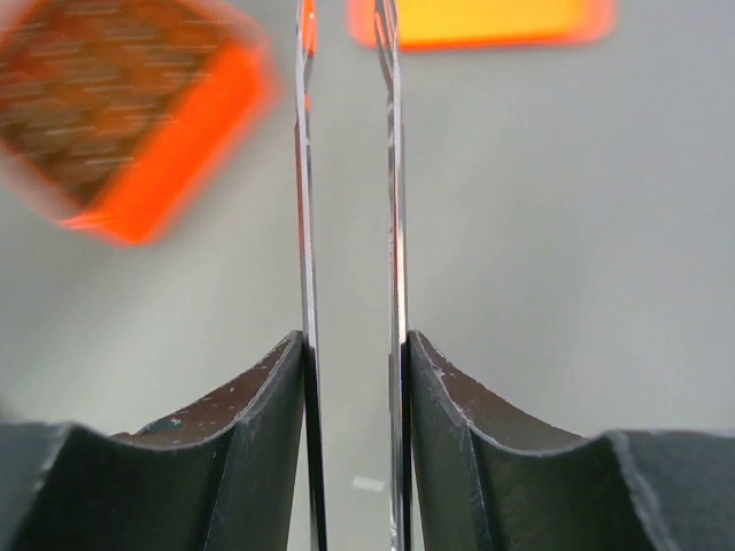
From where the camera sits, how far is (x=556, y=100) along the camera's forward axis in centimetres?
34.7

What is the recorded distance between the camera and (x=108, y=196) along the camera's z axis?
11.80 inches

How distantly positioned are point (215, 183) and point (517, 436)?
34.1 centimetres

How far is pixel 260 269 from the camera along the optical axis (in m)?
0.34

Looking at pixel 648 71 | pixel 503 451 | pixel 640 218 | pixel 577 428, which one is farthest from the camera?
pixel 648 71

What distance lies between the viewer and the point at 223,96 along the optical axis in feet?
1.08

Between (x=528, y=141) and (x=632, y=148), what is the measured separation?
0.248ft

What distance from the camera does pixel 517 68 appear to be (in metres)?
0.36

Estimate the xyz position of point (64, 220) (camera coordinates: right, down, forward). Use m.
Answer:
(-0.249, -0.048, 0.366)

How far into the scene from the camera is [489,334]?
314 millimetres

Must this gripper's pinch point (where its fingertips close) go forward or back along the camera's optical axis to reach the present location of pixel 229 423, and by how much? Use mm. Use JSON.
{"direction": "back", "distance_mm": 74}

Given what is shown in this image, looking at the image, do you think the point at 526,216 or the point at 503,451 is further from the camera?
the point at 526,216

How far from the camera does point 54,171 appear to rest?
1.079ft

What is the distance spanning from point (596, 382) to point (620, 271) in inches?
3.16

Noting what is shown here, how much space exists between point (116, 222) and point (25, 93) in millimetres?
139

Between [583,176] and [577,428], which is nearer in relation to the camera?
[577,428]

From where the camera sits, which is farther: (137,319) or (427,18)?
(427,18)

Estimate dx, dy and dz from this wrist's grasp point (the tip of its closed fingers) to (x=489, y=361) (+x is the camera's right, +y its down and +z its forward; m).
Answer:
(0.088, 0.036, 0.161)

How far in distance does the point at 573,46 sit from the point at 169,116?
32.0cm

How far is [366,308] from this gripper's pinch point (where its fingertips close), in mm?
177

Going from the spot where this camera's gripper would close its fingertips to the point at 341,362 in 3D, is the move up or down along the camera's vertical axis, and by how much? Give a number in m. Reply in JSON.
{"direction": "down", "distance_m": 0.039}

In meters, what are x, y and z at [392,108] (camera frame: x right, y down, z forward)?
(0.020, -0.136, 0.357)

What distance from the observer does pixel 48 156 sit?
0.34m

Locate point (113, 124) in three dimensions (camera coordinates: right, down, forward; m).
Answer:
(-0.194, -0.118, 0.341)

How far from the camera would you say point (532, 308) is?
315 millimetres

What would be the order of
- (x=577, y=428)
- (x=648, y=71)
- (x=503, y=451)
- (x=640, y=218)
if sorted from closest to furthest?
(x=503, y=451), (x=577, y=428), (x=640, y=218), (x=648, y=71)

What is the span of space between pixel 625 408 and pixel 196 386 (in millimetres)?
297
